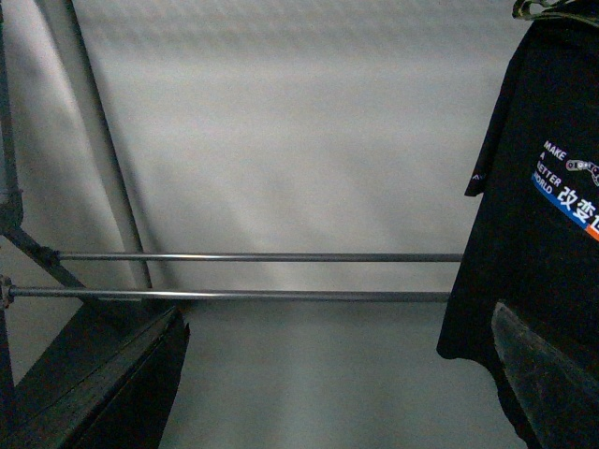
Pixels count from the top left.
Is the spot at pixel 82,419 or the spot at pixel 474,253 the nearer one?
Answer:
The spot at pixel 82,419.
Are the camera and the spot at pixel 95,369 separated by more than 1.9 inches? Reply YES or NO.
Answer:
YES.
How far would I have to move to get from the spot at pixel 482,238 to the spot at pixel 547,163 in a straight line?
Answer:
Roughly 7.5 inches.
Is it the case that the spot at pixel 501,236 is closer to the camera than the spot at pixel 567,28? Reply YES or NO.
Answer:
NO.
